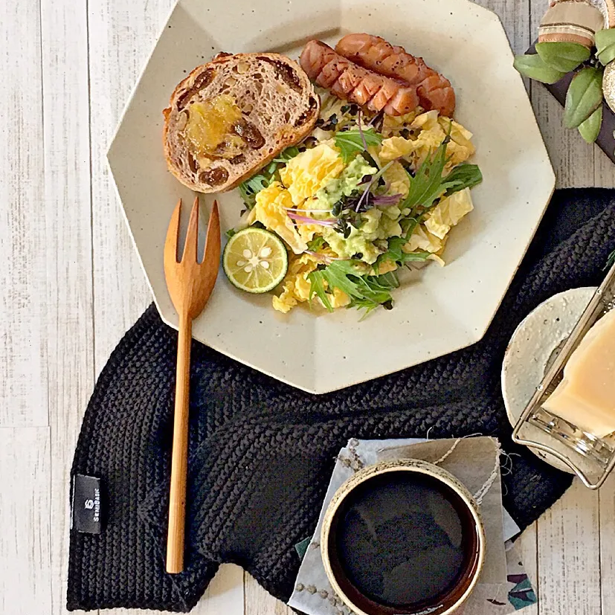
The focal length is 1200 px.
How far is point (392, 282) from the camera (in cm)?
66.7
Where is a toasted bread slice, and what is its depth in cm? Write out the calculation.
Location: (236, 119)
Edge pixels: (168, 163), (303, 73)
Apparent span = √((303 - 168)² + (163 - 73)²) = 162 px
Physical span ≈ 9.0 cm
Distance from the camera = focal length · physical span / apparent span = 1200 · 9.0 / 162 = 66.7 cm
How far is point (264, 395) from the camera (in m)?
0.674
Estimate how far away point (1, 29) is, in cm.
69.8
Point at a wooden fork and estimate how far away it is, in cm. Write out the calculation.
Location: (187, 305)
Edge pixels: (172, 572), (196, 198)
Apparent span = √((196 - 172)² + (572 - 198)²) = 375 px
Physical span ≈ 20.6 cm
Distance from the camera = focal length · physical span / apparent span = 1200 · 20.6 / 375 = 65.9 cm
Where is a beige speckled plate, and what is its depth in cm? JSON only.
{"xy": [480, 105], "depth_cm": 66.3}
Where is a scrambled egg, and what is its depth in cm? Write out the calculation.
Location: (343, 186)
Edge pixels: (272, 297), (468, 132)
Apparent span = √((468 - 272)² + (297 - 132)²) = 256 px
Physical span ≈ 14.0 cm
Distance from the camera = focal length · physical span / apparent span = 1200 · 14.0 / 256 = 65.6 cm
